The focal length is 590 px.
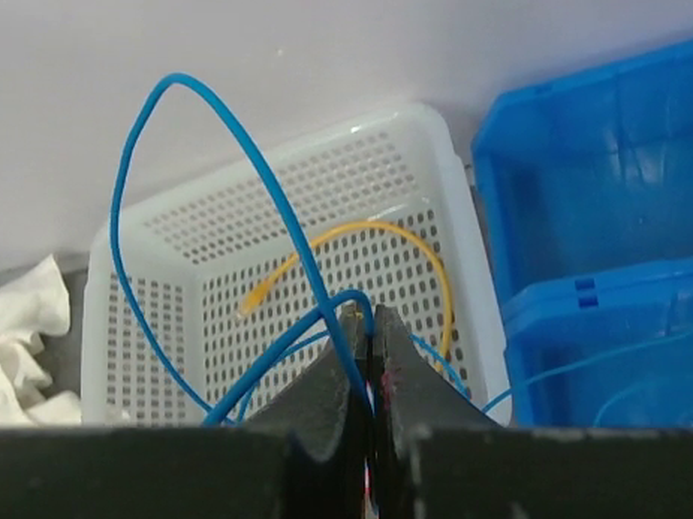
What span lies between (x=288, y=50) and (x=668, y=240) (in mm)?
310

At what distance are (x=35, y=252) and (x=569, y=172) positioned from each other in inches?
24.37

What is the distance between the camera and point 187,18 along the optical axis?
1.174ft

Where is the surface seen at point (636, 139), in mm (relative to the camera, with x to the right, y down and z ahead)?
(227, -94, 441)

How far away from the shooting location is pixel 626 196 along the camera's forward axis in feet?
1.466

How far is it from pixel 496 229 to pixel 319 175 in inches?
6.28

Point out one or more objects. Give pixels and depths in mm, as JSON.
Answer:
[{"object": "white basket", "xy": [157, 323], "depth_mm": 566}]

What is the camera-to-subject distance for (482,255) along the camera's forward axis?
382 millimetres

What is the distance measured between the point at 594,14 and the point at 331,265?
30.3 centimetres

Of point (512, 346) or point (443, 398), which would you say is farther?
point (512, 346)

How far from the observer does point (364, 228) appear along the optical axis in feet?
1.774

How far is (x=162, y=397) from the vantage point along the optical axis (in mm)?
545

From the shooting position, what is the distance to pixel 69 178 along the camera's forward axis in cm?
54.8

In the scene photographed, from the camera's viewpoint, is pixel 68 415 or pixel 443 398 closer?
pixel 443 398

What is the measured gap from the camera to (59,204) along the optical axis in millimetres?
600

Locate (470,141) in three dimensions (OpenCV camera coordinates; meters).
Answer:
(0.107, -0.101, 0.493)

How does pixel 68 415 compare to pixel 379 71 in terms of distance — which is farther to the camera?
pixel 68 415

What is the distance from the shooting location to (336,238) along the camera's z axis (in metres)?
0.554
